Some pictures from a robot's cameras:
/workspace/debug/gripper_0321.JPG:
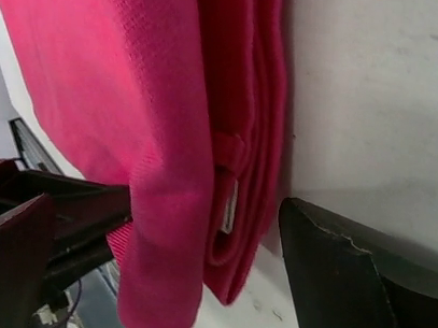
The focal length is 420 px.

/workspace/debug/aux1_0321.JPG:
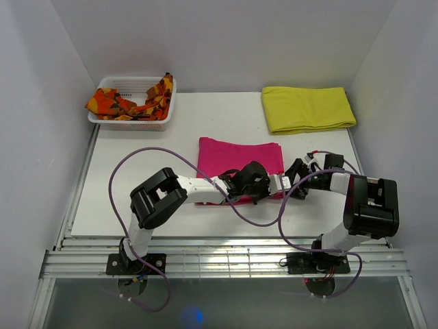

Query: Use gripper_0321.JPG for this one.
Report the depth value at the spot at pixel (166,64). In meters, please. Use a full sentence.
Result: The camera sees the spot at pixel (166,64) at a depth of 0.097 metres.
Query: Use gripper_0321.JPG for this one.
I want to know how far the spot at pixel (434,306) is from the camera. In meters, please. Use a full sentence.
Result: The spot at pixel (434,306) lies at roughly 0.064 metres from the camera.
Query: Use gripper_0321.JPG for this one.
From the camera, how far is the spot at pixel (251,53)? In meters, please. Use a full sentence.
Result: The z-distance from the camera to the spot at pixel (251,53) is 0.115 metres.
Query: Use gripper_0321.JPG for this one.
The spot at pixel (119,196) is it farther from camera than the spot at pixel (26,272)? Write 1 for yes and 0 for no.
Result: 1
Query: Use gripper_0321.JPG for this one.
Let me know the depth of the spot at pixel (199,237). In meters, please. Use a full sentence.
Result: The spot at pixel (199,237) sits 0.129 metres from the camera.
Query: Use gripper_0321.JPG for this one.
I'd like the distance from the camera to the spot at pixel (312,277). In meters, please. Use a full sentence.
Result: The spot at pixel (312,277) is at a depth of 0.119 metres.
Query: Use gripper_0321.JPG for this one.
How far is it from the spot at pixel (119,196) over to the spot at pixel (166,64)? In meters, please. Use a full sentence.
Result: Going straight from the spot at pixel (119,196) to the spot at pixel (166,64) covers 0.109 metres.
